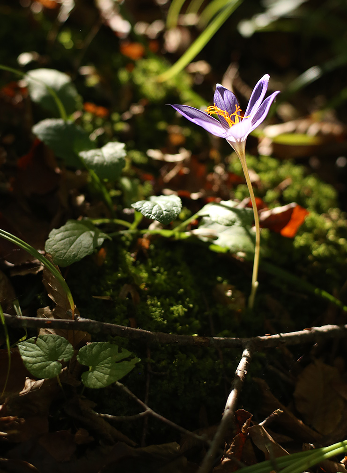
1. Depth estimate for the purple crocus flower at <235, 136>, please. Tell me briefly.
27.8 centimeters from the camera.
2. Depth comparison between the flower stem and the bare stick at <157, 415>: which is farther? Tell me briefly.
The flower stem, by depth.
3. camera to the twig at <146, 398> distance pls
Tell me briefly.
Estimated at 28.9 centimeters.
